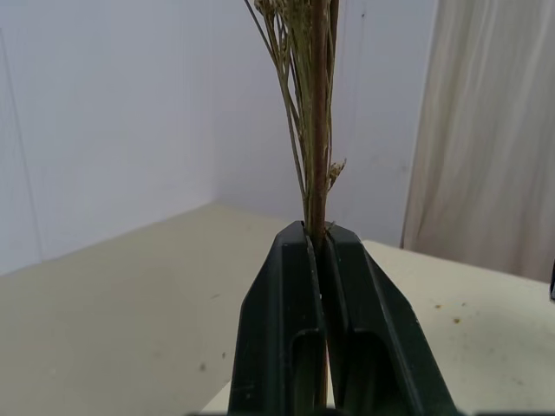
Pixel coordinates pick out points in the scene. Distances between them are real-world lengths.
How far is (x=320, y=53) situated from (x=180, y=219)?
739 mm

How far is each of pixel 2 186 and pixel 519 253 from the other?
1321 millimetres

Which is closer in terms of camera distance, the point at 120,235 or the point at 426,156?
the point at 120,235

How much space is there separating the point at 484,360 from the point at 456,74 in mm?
943

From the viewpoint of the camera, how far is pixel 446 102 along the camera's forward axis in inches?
42.81

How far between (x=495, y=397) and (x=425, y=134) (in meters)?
0.97

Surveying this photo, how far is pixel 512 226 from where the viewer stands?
107.1 centimetres

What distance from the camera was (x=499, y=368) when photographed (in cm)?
35.5

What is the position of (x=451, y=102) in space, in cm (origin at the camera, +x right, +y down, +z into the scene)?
(55.4, -34.3, 108.1)

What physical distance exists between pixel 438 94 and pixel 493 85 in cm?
14.9

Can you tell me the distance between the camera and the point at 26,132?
19.49 inches

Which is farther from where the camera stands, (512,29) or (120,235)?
(512,29)

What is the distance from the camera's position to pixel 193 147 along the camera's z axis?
79.5 cm

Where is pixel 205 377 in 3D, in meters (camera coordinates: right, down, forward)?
(-0.072, 0.166, 0.335)

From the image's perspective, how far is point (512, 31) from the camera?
913 millimetres

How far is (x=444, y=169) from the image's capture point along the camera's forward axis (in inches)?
45.90

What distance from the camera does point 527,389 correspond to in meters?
0.33

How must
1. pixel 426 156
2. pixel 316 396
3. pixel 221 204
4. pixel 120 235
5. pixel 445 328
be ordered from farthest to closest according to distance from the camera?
1. pixel 426 156
2. pixel 221 204
3. pixel 120 235
4. pixel 445 328
5. pixel 316 396

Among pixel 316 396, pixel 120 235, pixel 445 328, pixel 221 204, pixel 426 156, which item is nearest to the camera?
pixel 316 396

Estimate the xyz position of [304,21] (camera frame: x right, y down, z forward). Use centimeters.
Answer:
(0.6, -4.2, 7.5)

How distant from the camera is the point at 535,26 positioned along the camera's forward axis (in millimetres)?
882

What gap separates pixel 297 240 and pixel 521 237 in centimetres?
124.4

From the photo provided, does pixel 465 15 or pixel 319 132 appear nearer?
pixel 319 132
